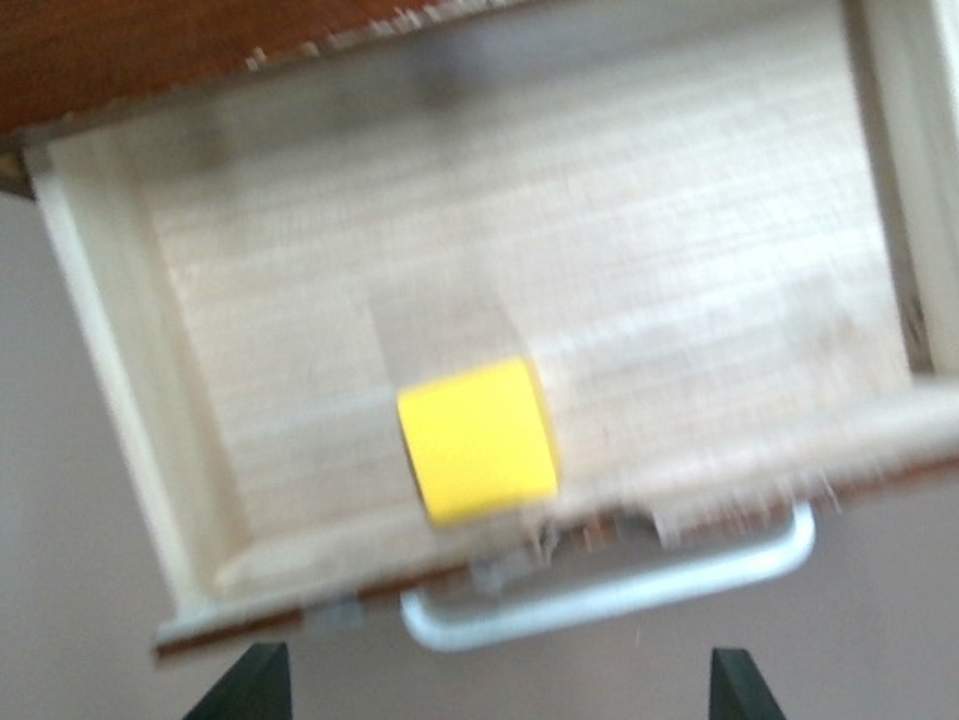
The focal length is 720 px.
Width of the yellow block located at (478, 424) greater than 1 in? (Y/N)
Y
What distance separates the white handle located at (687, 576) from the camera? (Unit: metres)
Roughly 0.285 m
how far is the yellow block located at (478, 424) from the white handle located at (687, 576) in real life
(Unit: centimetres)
Roughly 10.6 cm
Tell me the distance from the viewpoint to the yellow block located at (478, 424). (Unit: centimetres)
Roughly 25.3 cm
